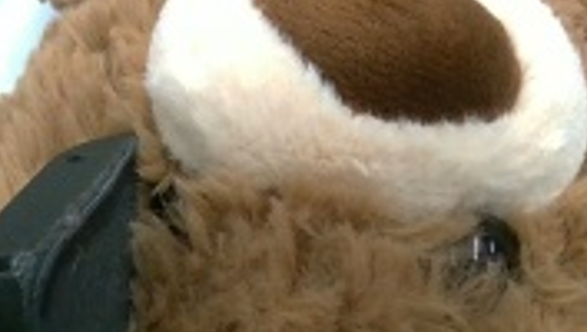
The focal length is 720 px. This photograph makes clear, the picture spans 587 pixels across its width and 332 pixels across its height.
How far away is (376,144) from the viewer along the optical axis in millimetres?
86

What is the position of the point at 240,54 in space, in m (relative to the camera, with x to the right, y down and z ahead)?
(-0.007, -0.014, 0.091)

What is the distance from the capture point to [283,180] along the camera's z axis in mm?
89

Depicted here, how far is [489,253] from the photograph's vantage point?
0.09m

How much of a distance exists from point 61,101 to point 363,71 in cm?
4.6

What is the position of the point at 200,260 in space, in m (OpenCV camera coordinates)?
(-0.011, 0.012, 0.090)

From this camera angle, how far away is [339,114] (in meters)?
0.09

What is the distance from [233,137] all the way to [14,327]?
3.4cm

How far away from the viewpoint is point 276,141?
0.09m

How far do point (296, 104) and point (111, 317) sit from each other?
0.107 ft

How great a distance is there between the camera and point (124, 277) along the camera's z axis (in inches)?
3.48

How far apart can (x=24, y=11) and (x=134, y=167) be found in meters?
0.20

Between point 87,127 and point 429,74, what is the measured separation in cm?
4.9

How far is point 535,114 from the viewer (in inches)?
3.42

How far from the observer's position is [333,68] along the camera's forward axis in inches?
3.44

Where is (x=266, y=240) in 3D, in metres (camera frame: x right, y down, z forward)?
(-0.003, 0.009, 0.088)

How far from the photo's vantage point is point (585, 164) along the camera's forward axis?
94 millimetres
